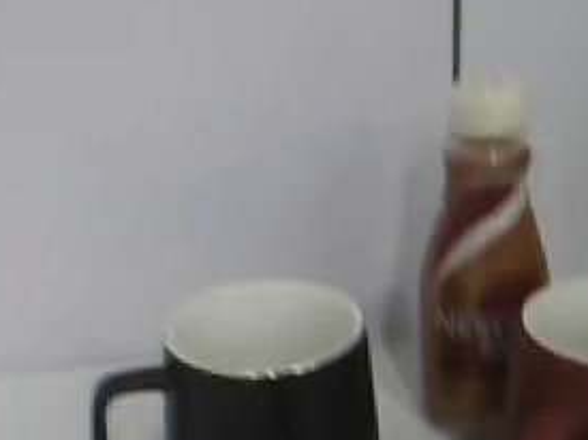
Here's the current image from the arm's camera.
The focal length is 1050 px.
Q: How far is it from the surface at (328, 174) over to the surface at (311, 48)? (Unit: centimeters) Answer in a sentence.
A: The segment joining the surface at (328, 174) and the surface at (311, 48) has a length of 6.5 cm.
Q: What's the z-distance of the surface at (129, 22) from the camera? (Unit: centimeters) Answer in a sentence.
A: The camera sees the surface at (129, 22) at a depth of 50.7 cm.
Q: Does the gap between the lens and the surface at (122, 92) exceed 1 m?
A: no
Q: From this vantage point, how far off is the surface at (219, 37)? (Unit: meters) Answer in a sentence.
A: Seen from the camera, the surface at (219, 37) lies at a depth of 0.515 m.
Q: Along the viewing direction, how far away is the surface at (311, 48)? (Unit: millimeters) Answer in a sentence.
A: In camera coordinates, the surface at (311, 48) has a depth of 522 mm.
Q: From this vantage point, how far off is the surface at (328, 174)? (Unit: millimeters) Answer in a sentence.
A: The surface at (328, 174) appears at a camera distance of 546 mm.
